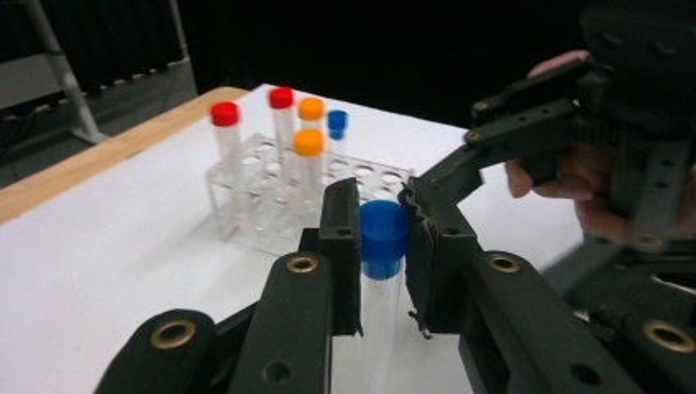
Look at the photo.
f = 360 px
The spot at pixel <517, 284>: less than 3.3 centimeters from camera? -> nope
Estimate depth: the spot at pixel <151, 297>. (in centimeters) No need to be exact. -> About 27 centimeters.
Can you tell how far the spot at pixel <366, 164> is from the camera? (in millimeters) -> Looks like 307 millimeters.
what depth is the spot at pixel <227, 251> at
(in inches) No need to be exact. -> I'd estimate 12 inches.
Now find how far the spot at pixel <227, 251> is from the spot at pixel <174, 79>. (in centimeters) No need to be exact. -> Approximately 228 centimeters.
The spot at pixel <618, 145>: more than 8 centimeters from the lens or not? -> yep
